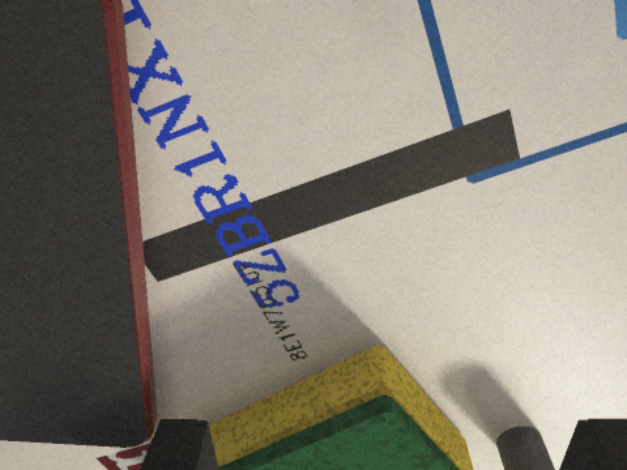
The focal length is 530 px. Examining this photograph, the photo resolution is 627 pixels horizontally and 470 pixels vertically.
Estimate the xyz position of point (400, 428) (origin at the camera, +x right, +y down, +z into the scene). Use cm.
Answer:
(2.5, 5.5, 14.8)

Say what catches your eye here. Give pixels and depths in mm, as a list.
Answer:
- phone (25,225): 132 mm

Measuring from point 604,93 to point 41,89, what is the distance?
0.412ft

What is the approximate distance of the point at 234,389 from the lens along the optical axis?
178 mm

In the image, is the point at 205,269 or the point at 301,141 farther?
the point at 205,269

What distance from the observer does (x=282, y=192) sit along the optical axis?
0.136 meters

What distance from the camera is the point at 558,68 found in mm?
118

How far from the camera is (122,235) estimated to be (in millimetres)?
134

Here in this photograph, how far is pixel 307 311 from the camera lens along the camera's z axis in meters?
0.159

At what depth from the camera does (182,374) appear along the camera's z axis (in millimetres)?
174

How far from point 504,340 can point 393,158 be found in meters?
0.075

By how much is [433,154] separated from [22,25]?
0.093 m

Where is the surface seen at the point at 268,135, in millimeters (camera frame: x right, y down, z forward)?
(-11, -24, 127)

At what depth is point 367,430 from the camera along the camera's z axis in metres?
0.148

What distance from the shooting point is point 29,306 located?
0.147m

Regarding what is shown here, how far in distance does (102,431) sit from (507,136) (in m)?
0.156
